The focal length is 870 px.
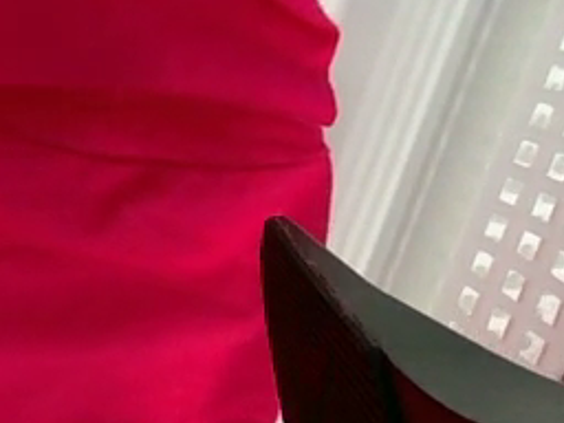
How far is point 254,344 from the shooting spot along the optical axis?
0.236 metres

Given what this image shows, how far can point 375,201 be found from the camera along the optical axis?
248 mm

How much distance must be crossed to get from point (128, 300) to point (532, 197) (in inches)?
4.14

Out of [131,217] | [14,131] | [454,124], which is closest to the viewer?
[14,131]

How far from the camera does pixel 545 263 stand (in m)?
0.223

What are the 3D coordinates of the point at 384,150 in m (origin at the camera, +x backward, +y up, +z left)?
(-0.243, 0.017, -0.027)

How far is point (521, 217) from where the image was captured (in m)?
0.235

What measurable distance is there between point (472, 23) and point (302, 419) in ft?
0.510

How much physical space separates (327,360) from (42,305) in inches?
4.50

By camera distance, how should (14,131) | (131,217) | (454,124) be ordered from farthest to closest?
(454,124)
(131,217)
(14,131)

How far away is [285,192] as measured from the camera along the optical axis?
22.0 centimetres

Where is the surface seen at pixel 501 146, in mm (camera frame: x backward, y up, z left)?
(-250, 18, -59)

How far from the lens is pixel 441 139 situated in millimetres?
253

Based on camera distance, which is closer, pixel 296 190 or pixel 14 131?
pixel 14 131

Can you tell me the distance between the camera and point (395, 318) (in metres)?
0.102

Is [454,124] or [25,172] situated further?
[454,124]

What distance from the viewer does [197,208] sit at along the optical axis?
0.211 m

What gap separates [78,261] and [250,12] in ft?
0.231

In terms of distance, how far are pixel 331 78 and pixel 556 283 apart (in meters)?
0.072

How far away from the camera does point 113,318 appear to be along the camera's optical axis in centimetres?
21.2

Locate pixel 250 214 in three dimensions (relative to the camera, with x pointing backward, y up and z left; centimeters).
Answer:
(-21.8, -0.1, 0.8)

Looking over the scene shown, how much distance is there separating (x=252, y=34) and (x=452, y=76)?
7.2 cm
